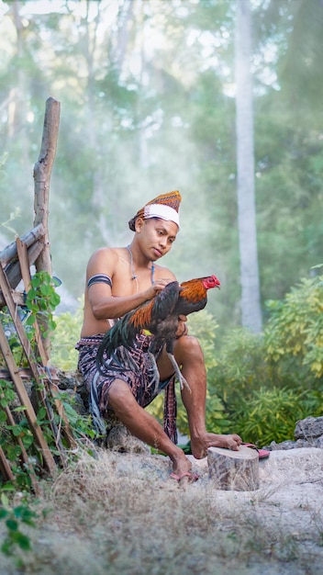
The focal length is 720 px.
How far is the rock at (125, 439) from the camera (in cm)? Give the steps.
Opposite edges: (113, 425), (149, 454)
Actual span ~ 26.6 cm
Apparent span = sqrt((149 - 113)**2 + (454 - 425)**2) = 46 px
Depth = focal length * actual span / apparent span = 720 * 26.6 / 46 = 416.3 cm
